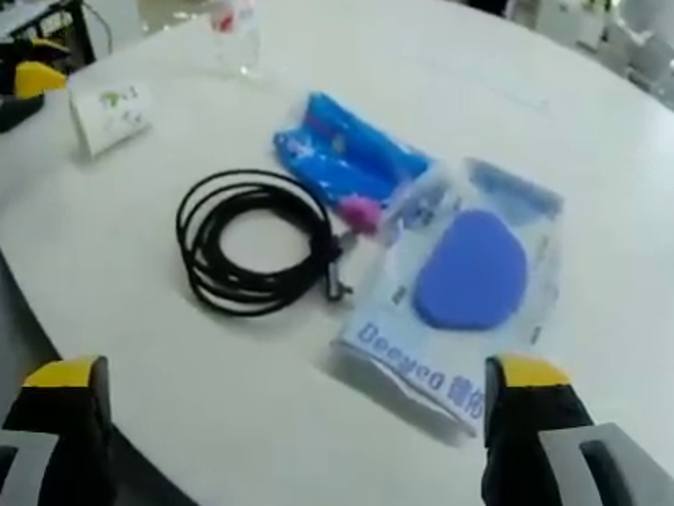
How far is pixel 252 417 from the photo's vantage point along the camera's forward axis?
0.568 feet

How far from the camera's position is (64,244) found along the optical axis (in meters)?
0.22

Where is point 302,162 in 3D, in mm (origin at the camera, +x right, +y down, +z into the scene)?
(-28, -76, 283)

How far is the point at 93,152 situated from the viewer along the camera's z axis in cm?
26.8

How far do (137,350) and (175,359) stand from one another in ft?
0.09

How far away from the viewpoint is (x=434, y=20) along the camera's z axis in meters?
0.64

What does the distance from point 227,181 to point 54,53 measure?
8.52 inches

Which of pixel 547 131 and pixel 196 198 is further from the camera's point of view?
pixel 547 131

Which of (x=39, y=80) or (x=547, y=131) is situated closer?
(x=39, y=80)

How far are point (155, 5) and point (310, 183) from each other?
4462 mm

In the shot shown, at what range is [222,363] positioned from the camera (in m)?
0.19

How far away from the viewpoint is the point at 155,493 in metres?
0.14

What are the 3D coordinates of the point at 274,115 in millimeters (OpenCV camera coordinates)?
(-64, -145, 340)

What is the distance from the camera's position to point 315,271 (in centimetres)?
21.1

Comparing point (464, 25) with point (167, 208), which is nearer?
point (167, 208)

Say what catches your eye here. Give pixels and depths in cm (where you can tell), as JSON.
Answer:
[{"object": "blue packet", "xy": [346, 152], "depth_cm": 28.4}, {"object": "cup", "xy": [115, 111], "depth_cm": 26.5}, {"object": "cable coil", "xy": [252, 244]}, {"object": "bottle", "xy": [235, 8], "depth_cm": 32.1}]

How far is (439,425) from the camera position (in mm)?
178

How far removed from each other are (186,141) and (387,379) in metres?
0.28
